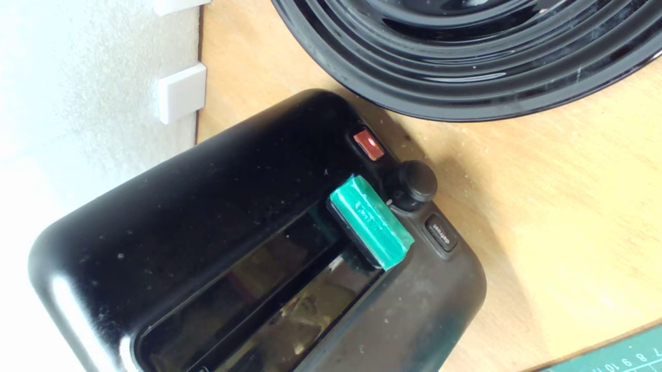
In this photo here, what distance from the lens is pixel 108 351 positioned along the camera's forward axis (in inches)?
4.90
